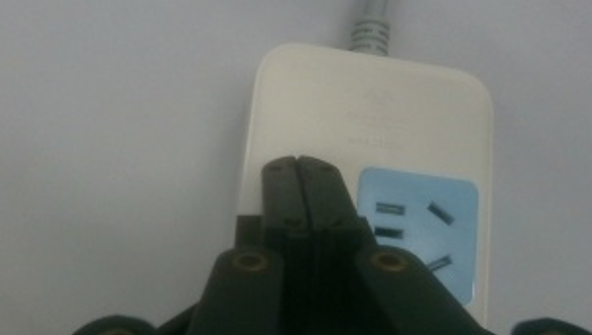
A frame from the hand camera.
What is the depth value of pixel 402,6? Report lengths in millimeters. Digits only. 165
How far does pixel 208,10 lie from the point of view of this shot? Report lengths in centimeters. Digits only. 15
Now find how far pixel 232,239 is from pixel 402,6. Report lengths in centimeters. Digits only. 11
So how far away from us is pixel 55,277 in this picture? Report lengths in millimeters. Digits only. 125
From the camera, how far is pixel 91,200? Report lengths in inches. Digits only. 5
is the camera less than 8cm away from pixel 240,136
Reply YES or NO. NO
